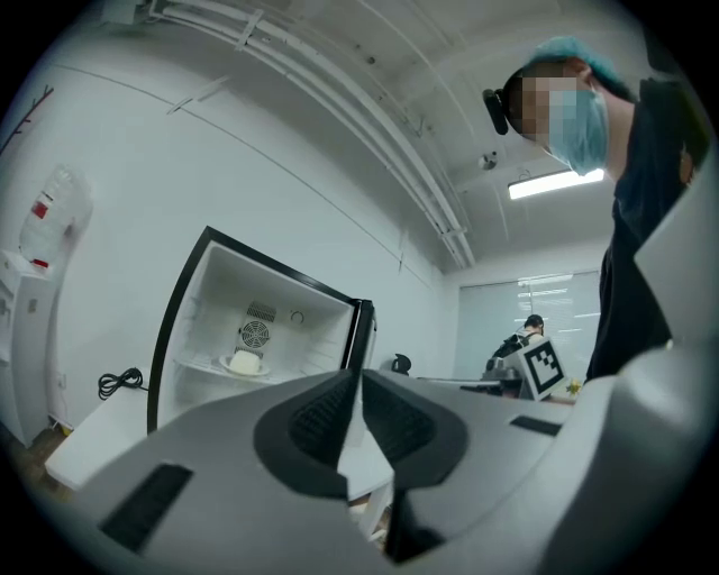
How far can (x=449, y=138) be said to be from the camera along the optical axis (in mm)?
1478

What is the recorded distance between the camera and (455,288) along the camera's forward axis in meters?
2.75

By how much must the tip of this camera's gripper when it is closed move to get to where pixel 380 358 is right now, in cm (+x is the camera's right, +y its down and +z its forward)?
(18.0, 64.3, 144.3)

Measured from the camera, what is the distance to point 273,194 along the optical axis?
0.99 metres

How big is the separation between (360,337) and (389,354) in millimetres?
1372

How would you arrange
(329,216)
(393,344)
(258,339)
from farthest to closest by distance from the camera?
(393,344), (329,216), (258,339)

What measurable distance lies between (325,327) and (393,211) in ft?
6.10

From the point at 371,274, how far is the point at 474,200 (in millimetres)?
2212

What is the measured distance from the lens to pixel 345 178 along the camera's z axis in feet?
4.75

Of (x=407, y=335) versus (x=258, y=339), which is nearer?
(x=258, y=339)

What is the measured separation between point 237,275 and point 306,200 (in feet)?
3.27

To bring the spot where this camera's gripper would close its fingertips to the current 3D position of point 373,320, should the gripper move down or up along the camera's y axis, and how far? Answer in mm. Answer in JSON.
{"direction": "down", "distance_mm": 45}

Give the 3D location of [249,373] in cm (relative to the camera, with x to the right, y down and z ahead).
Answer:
(-23.9, 18.8, 30.5)

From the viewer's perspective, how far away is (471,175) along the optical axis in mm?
1741

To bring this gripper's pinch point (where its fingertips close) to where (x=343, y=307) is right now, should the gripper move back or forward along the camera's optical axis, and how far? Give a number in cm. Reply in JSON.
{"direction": "forward", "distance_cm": 36.2}

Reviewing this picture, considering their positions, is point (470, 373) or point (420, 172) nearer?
point (420, 172)

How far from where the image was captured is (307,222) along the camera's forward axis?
1.17 metres

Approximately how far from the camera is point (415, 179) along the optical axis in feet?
5.06

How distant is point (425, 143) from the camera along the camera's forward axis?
1.46 metres

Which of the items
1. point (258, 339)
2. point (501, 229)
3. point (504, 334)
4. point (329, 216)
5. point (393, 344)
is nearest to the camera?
point (258, 339)

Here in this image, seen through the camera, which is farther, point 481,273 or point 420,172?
point 481,273

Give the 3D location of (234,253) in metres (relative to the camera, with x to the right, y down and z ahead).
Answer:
(-0.248, -0.066, 0.284)

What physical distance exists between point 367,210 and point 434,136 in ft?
4.20

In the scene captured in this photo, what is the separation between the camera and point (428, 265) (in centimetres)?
252.9

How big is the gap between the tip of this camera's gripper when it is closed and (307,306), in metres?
0.46

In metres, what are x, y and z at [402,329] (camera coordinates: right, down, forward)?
(0.477, 0.490, 1.866)
